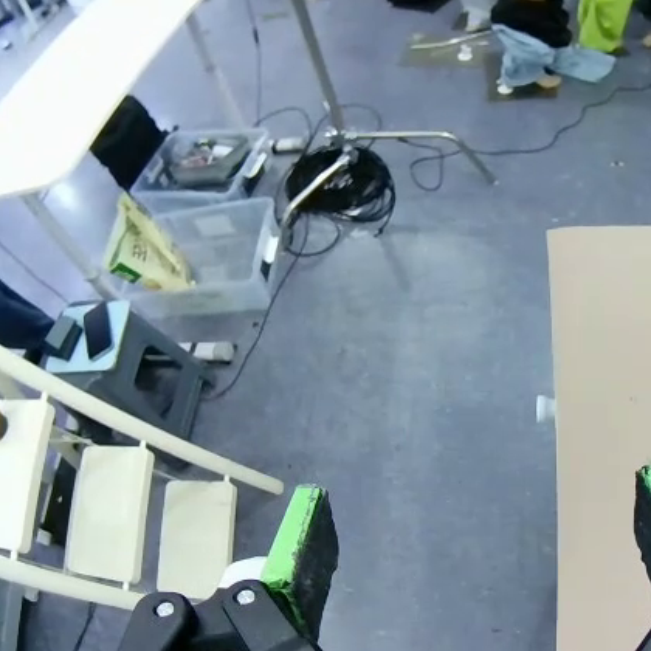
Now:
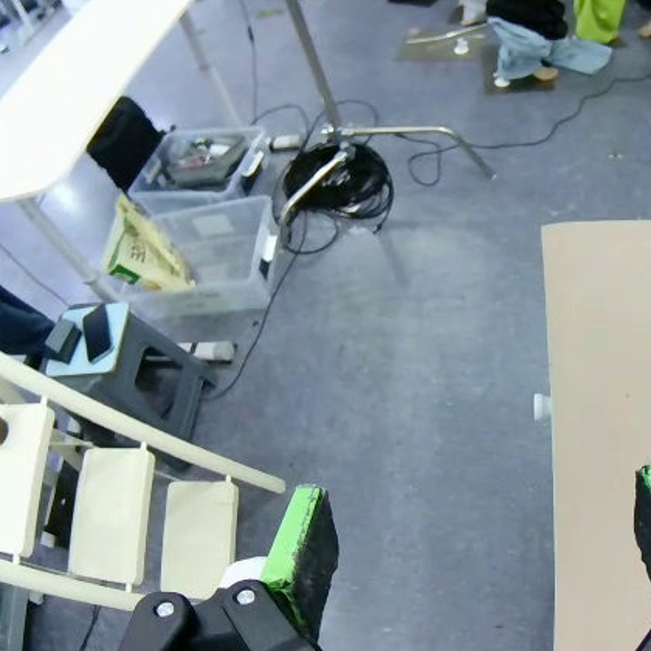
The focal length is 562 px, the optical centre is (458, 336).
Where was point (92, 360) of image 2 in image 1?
[92, 357]
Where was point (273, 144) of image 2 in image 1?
[276, 147]
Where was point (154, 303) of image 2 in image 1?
[154, 302]
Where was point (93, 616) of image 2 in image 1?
[89, 614]
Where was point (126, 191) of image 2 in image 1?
[128, 190]
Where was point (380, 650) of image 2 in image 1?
out of view
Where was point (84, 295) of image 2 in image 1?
[85, 292]
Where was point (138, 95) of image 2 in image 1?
[143, 94]
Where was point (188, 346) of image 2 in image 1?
[188, 346]
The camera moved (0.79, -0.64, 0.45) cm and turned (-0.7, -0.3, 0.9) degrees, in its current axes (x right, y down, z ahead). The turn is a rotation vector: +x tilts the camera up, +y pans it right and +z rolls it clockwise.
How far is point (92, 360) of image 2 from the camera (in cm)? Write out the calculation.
In image 1: (92, 357)
Lens distortion: too large to triangulate
Estimated depth ≈ 116.8 cm
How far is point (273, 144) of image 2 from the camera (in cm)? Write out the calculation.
In image 1: (276, 147)
Lens distortion: too large to triangulate
Estimated depth ≈ 210.6 cm
